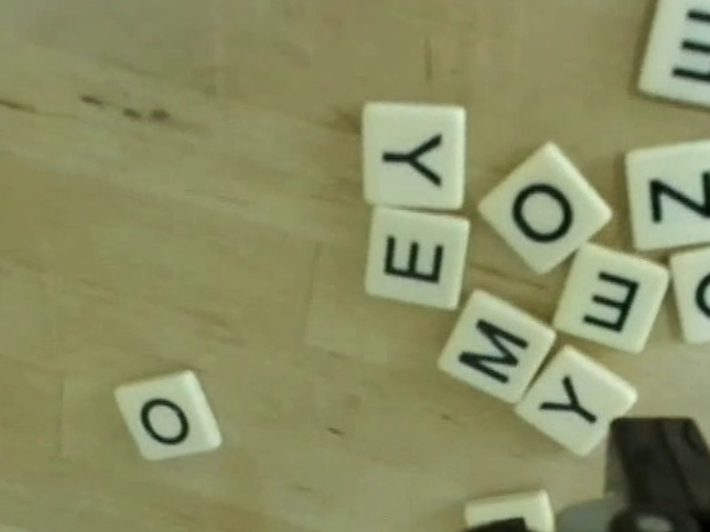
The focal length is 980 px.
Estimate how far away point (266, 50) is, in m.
0.180
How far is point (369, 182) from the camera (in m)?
0.185
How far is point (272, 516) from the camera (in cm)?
22.9
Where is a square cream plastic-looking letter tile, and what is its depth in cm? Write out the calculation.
Location: (412, 131)
Edges: (411, 207), (414, 104)
Apparent size = √((414 − 411)² + (207 − 104)²) = 103 px
Physical size ≈ 1.9 cm
Depth = focal length × physical size ÷ apparent size = 980 × 1.9 ÷ 103 = 18.1 cm
